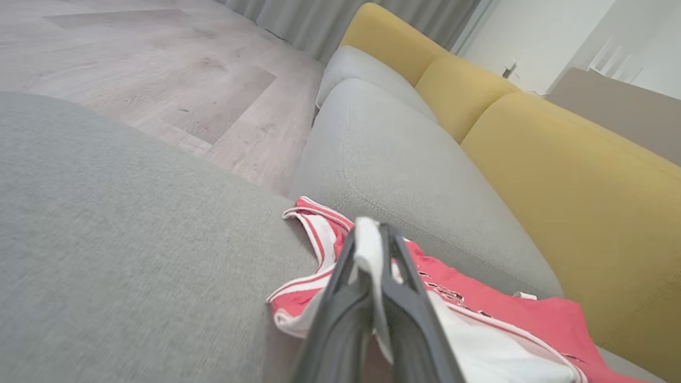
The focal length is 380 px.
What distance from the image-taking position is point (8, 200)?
0.234 metres

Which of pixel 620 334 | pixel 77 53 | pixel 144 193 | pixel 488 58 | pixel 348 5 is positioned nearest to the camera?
pixel 144 193

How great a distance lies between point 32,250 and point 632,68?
221.7cm

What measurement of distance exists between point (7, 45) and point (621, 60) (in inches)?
91.79

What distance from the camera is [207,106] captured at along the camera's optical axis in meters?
1.443

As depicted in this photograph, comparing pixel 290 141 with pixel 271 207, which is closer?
pixel 271 207

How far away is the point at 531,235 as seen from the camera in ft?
3.203

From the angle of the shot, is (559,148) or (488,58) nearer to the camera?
(559,148)

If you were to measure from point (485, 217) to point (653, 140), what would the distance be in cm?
82.8

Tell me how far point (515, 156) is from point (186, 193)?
1.169 metres

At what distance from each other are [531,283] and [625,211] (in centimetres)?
29.6

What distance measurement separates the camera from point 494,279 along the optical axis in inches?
26.13

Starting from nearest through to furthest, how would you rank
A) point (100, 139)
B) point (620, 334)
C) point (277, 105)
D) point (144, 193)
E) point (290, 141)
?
point (144, 193), point (100, 139), point (620, 334), point (290, 141), point (277, 105)

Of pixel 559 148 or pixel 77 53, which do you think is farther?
pixel 77 53

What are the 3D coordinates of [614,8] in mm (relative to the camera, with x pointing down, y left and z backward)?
(-850, -1260, -1623)

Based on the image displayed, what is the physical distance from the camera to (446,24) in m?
3.507

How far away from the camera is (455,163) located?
3.430 ft

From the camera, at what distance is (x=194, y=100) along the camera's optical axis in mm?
1433

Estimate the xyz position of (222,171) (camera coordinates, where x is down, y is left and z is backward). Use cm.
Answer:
(-2.0, 11.9, -39.5)

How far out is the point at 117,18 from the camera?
5.695ft

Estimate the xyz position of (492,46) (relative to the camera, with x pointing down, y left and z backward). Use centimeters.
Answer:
(-105.6, -110.7, -267.4)

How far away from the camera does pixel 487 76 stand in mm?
1836

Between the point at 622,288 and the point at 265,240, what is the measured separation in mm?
737
